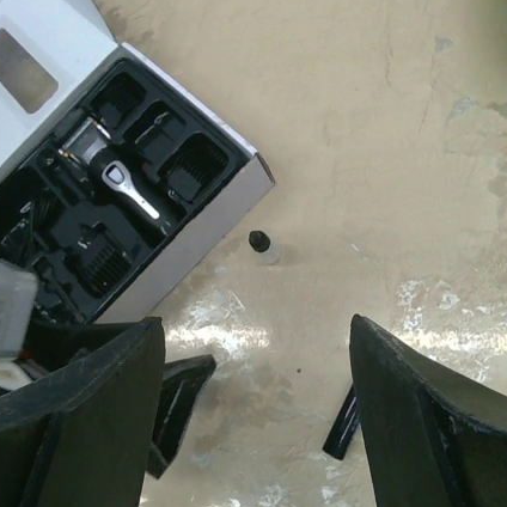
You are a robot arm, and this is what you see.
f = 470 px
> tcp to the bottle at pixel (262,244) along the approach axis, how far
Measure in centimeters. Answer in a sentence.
Ignoring sideways offset, the bottle at pixel (262,244) is ahead of the fingertips along the tool axis by 18.5 centimeters.
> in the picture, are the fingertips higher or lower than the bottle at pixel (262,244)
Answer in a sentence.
The fingertips are lower in the picture.
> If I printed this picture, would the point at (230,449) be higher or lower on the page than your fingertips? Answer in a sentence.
In the picture, the point at (230,449) appears lower than the fingertips.
